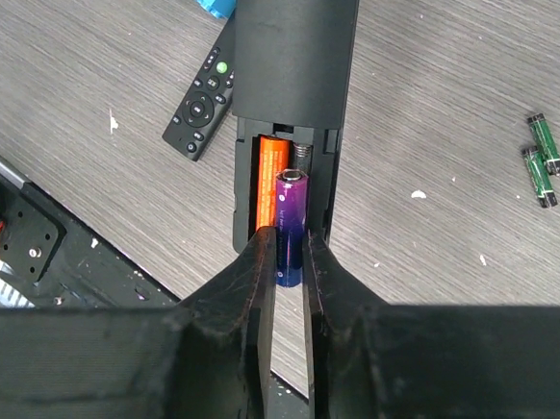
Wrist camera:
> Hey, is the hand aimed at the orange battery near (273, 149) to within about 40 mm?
yes
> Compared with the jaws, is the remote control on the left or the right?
left
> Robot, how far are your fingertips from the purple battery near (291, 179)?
24 mm
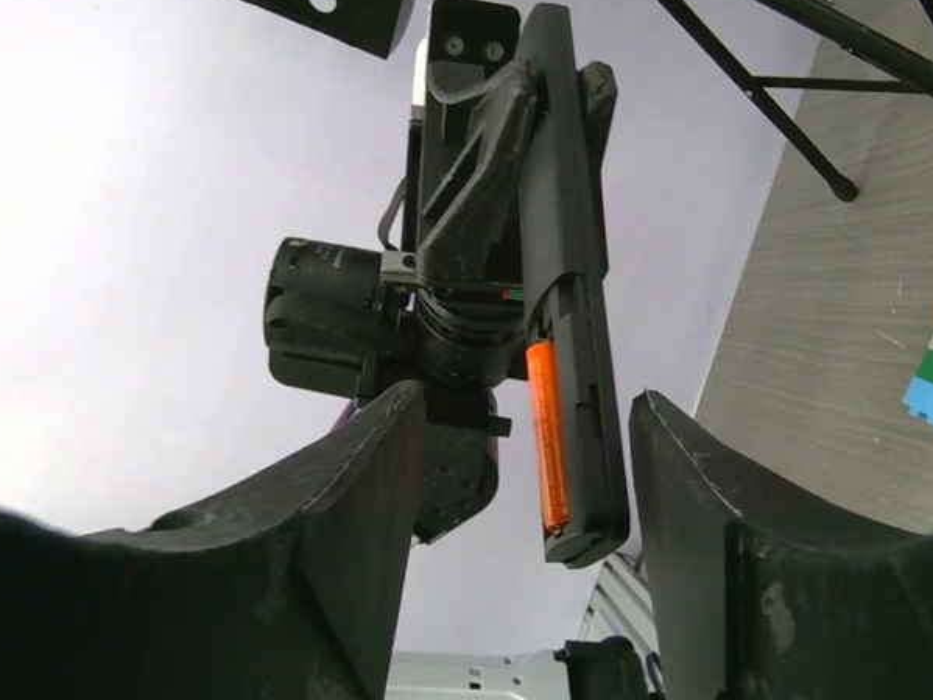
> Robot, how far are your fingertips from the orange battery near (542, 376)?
7 mm
